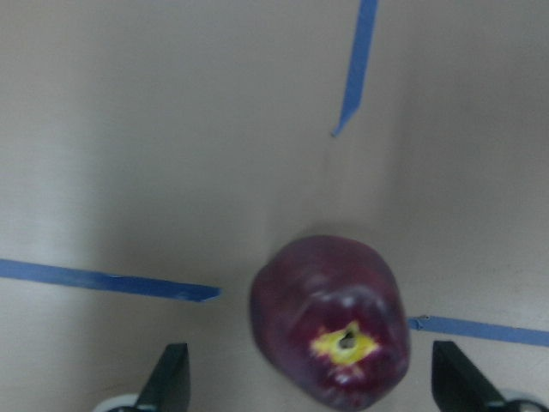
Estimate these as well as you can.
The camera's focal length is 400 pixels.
Of pixel (62, 139) and pixel (513, 333), nearest the camera position is pixel (62, 139).
From the look of it, pixel (371, 24) is 9in from the camera.
Looking through the camera, pixel (389, 225) is about 9in away.
The z-distance from the camera to pixel (412, 153) is 9in.
The estimated depth of pixel (517, 276) from the camera is 10in.
